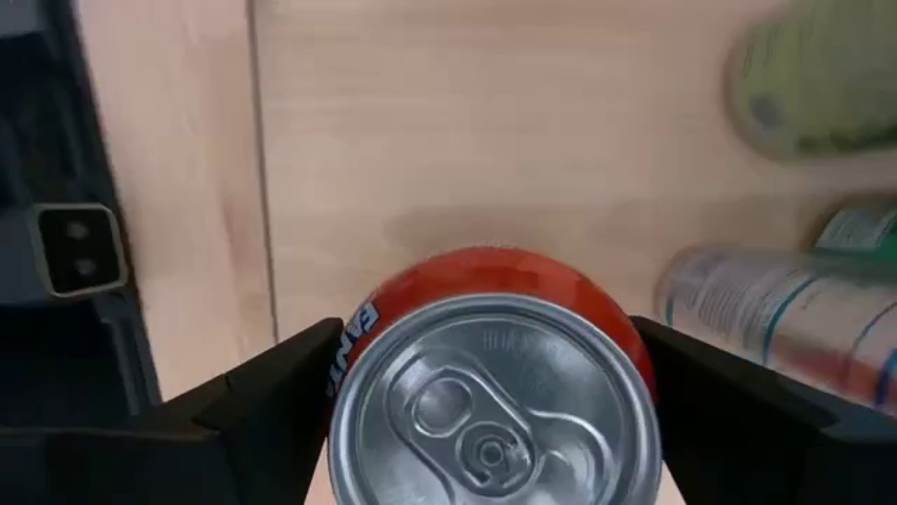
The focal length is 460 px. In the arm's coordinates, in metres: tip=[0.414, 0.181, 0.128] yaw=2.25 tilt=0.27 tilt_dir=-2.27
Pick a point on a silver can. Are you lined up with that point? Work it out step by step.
Silver can: pixel (494, 411)
Going straight down, the gripper lands at: (489, 332)
Offset right in the image ≈ 0.000 m
Offset up in the image ≈ -0.008 m
Image right, in the arm's axes = (cos(yaw), sin(yaw)) = (cos(2.25), sin(2.25)) = (-0.628, 0.778)
Image up, in the arm's axes = (-sin(yaw), cos(yaw)) = (-0.778, -0.628)
Move = offset right × image right + offset up × image up = 0.000 × (-0.628, 0.778) + (-0.008) × (-0.778, -0.628) = (0.006, 0.005) m
Goal = tip + move = (0.414, 0.181) + (0.006, 0.005) = (0.420, 0.186) m
Length of the move = √(0.006² + 0.005²) = 0.008 m
Lined up (within 0.02 m)? 0.008 < 0.02, so yes
